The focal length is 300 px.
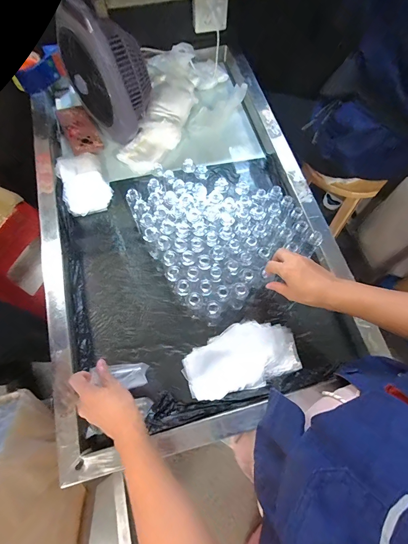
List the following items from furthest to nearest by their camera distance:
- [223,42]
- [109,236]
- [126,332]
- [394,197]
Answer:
[394,197] → [223,42] → [109,236] → [126,332]

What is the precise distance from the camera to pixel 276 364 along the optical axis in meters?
0.57

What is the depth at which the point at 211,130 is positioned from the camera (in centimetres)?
81.6

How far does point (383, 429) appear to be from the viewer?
24.3 cm

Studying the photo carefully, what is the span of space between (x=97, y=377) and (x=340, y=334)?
479mm

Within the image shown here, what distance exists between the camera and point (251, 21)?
777mm

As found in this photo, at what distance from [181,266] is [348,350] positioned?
37.6 centimetres

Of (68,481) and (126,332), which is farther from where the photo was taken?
(126,332)

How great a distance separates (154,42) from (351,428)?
3.285 ft

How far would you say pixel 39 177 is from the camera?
0.66 metres

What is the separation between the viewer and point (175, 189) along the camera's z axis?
0.64m

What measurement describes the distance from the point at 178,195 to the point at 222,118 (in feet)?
1.10

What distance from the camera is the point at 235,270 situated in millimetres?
564

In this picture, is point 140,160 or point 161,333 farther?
point 140,160

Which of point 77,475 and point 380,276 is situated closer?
point 77,475

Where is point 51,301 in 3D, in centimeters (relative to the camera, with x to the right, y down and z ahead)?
(-29.8, 5.8, 58.1)

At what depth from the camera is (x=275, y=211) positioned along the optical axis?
615 millimetres

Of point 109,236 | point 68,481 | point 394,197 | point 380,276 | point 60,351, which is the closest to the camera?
point 68,481

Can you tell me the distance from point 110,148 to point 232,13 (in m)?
0.48

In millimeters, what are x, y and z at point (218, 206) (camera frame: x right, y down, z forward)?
(30, -137, 624)

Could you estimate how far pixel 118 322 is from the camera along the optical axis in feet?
2.02

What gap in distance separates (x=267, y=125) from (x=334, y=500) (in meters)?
0.77

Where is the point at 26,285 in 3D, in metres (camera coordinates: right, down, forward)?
(-0.612, 0.047, 1.021)
